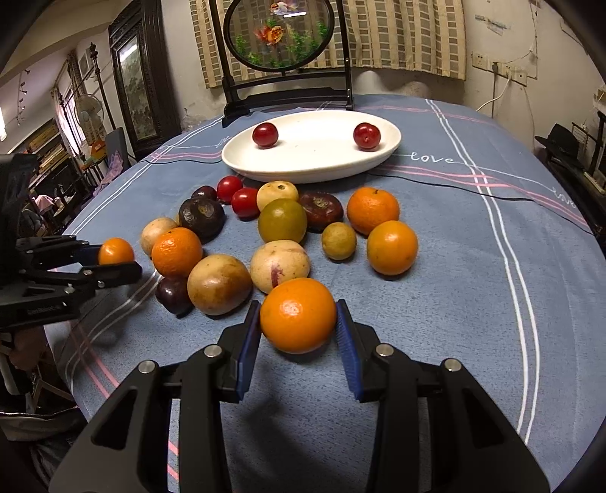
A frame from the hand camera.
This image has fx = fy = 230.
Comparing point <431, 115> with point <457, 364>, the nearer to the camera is point <457, 364>.
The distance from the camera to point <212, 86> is 1124 millimeters.
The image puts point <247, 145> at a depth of 353 millimeters.
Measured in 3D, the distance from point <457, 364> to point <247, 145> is 388 millimeters.
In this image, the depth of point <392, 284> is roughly 150 millimeters.
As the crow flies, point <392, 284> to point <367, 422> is 92 millimeters.
